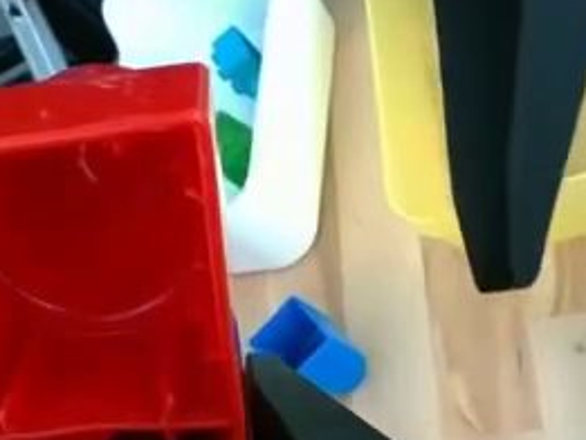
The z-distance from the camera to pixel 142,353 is seven centimetres.
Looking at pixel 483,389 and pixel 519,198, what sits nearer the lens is pixel 519,198.
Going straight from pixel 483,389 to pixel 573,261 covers seven centimetres.
